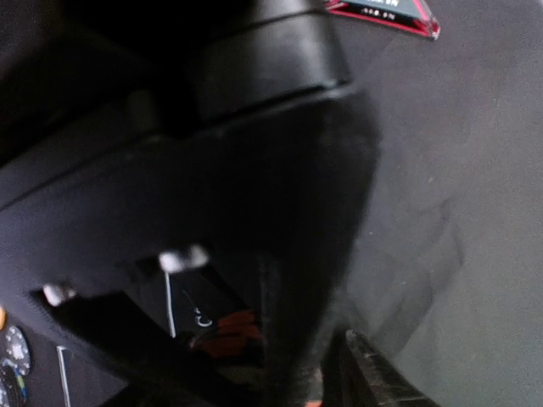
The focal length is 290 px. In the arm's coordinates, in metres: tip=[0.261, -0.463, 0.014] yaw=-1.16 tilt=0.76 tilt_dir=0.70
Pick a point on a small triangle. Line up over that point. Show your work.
Small triangle: at (411, 16)
Going straight down, the gripper lands at: (270, 346)
Gap right in the image ≈ 0.075 m
Gap up in the image ≈ 0.147 m
Image right, in the arm's axes = (cos(yaw), sin(yaw)) = (cos(-1.16), sin(-1.16)) = (0.399, -0.917)
Image up, in the arm's axes = (-sin(yaw), cos(yaw)) = (0.917, 0.399)
Move = gap right * image right + gap up * image up = 0.075 * (0.399, -0.917) + 0.147 * (0.917, 0.399) = (0.165, -0.010) m
Goal = tip + move = (0.261, -0.463) + (0.165, -0.010) = (0.426, -0.473) m
Distance to move = sqrt(0.165^2 + (-0.010)^2) = 0.165 m
Lined up before moving (within 0.02 m)? 0.165 >= 0.02, so no
